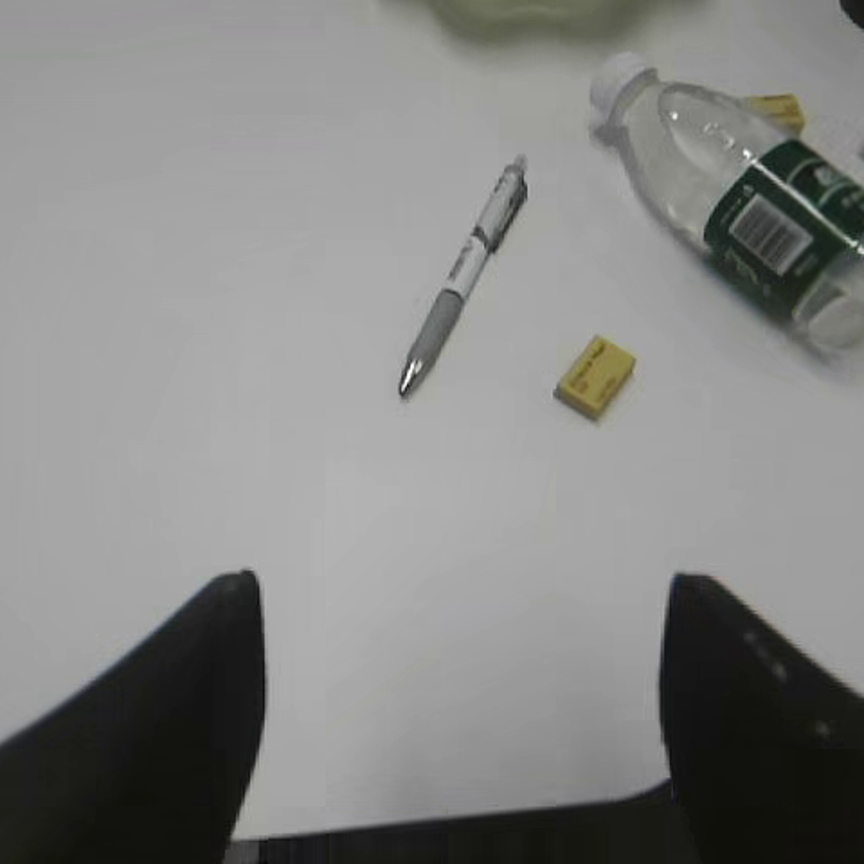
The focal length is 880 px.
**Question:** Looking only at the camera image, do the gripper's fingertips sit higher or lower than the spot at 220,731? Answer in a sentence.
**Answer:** In the camera image, the gripper's fingertips appear higher than the spot at 220,731.

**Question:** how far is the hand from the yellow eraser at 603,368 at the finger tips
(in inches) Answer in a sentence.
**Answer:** The yellow eraser at 603,368 sits 10.5 in from the gripper's fingertips.

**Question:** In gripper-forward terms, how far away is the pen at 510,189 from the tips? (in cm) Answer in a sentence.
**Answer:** Along the gripper's pointing direction, the pen at 510,189 lies ahead of the fingertips by 33.1 cm.

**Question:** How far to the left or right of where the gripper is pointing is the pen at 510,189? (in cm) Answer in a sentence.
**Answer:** The lateral move that lines the hand up with the pen at 510,189 is 2.9 cm to the right.

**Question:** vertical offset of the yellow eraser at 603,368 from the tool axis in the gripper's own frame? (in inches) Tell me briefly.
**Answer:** It's 2.0 in down.

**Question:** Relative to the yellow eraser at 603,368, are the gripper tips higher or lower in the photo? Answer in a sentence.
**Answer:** The gripper tips are lower in the photo.

